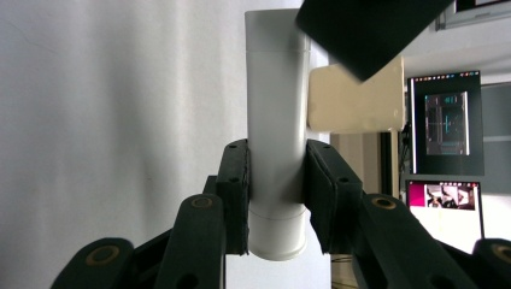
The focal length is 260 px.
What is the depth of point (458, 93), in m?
1.631
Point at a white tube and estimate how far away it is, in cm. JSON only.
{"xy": [277, 43], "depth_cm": 7.6}
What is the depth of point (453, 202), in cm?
164.9
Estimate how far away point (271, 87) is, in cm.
8.0
